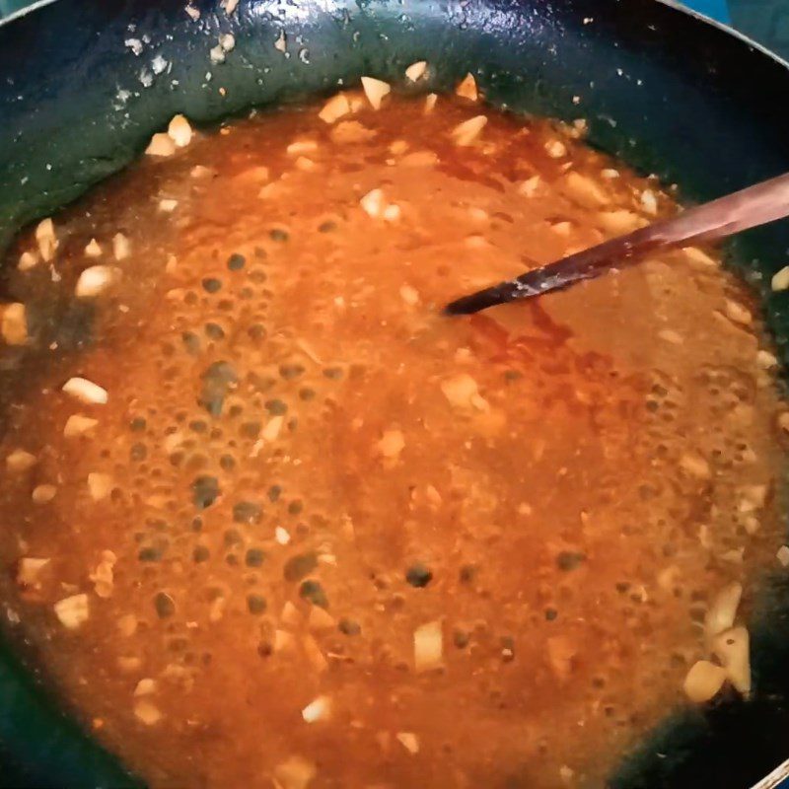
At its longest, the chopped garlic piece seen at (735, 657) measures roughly 0.016 meters.
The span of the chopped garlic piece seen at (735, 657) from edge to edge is 0.007 meters.
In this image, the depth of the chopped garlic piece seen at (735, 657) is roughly 0.332 meters.
